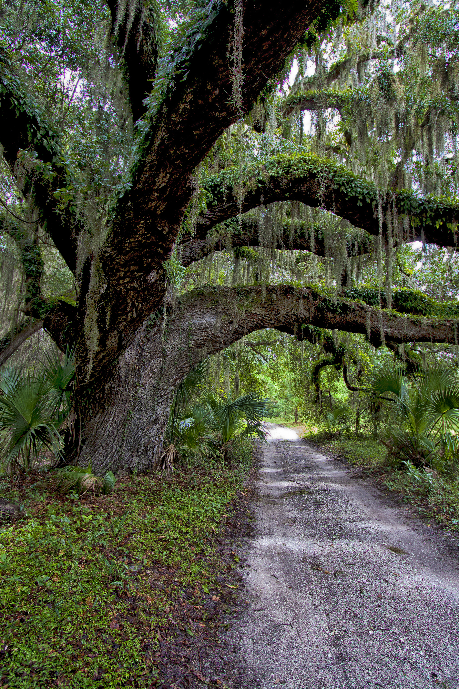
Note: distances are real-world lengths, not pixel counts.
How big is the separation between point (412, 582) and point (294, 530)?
143cm

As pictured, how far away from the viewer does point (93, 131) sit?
541 cm

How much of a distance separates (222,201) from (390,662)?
5487 mm

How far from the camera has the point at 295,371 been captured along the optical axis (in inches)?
523

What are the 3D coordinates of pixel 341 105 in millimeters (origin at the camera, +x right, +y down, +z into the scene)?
(2190, -4689, 6398)

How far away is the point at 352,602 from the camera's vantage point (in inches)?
99.8

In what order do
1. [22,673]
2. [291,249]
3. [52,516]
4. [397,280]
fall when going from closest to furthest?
[22,673] < [52,516] < [291,249] < [397,280]

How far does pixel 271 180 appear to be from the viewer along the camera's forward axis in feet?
16.8

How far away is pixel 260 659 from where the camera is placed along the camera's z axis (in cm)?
200

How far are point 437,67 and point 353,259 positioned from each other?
3591 millimetres

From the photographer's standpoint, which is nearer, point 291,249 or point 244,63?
point 244,63

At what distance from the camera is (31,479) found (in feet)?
13.0

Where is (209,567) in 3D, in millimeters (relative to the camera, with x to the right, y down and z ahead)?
(-180, 2034, 2975)

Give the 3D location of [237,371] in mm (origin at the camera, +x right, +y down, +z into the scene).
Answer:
(254, 838, 10117)

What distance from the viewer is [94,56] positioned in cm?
450

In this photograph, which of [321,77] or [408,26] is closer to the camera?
[321,77]

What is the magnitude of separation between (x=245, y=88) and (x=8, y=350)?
6984 millimetres

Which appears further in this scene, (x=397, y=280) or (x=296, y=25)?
(x=397, y=280)

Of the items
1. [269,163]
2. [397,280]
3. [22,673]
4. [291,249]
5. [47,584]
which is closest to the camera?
[22,673]

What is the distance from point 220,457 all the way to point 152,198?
5590 millimetres

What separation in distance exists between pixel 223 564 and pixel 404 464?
4.60m

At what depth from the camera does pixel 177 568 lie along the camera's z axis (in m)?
2.78

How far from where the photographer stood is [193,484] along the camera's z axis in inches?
191
